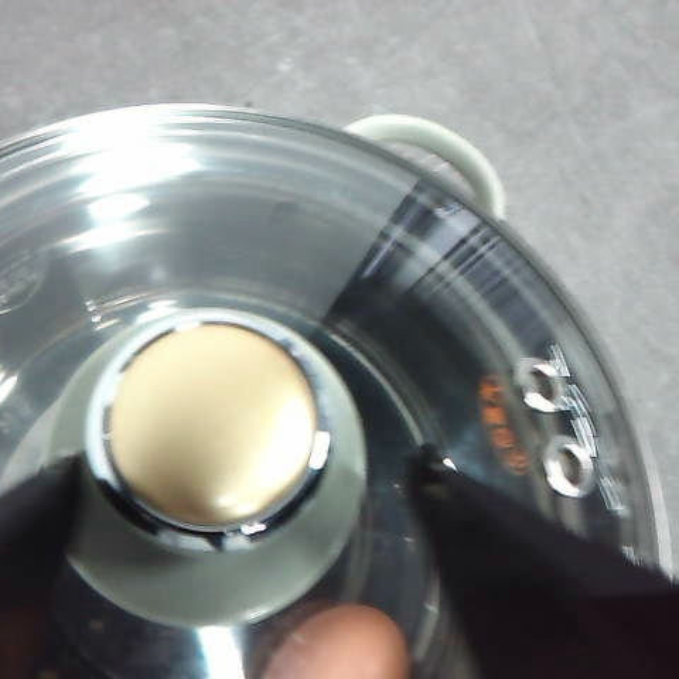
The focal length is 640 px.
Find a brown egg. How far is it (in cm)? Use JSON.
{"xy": [348, 640], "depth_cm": 21.0}
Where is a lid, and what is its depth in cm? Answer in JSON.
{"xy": [268, 289], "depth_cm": 24.8}
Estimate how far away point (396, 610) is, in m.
0.241
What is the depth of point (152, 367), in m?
0.128
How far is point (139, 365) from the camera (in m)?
0.128
